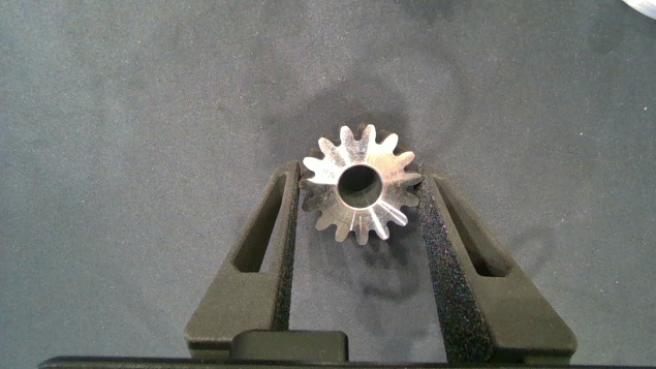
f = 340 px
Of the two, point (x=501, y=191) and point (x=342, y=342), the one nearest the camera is point (x=342, y=342).
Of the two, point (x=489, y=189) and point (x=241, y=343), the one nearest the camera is point (x=241, y=343).
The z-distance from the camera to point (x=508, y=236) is 15.8 cm.
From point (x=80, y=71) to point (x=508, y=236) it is 20.3 cm.
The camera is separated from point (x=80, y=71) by 13.9 cm.
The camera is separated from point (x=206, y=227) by 15.4 cm.
